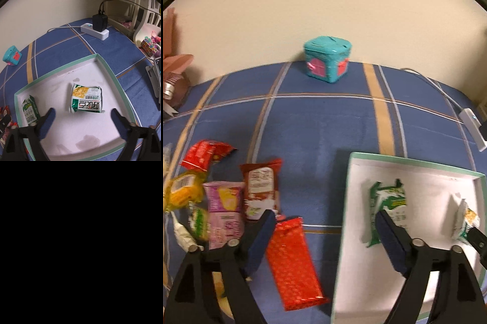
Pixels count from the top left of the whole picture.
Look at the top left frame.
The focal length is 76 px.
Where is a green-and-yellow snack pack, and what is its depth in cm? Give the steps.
Location: (87, 99)
Edges: (71, 97), (102, 101)
Size in the image = √((102 - 71)² + (101 - 97)²) = 31 px
True size ≈ 6.2 cm
Depth = focal length · true size / size in the image = 76 · 6.2 / 31 = 15.2 cm
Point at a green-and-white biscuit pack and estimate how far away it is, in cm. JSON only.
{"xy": [29, 110], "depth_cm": 15.3}
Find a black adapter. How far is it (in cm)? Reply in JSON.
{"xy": [97, 28], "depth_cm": 20.5}
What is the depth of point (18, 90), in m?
0.21
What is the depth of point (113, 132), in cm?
14.2
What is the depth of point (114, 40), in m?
0.23
